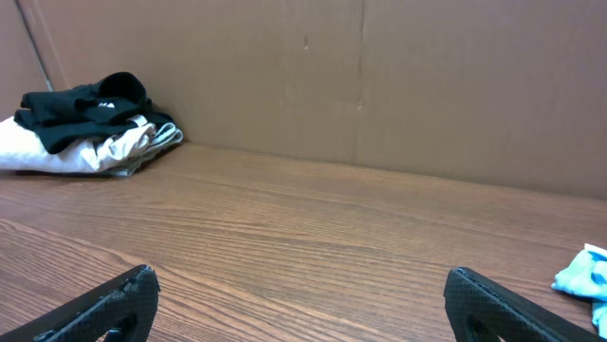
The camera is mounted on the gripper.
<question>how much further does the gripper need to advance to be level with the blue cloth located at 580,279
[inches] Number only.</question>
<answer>6.8</answer>
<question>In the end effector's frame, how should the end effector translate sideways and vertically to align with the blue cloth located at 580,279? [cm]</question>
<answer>right 29.2, down 16.6</answer>
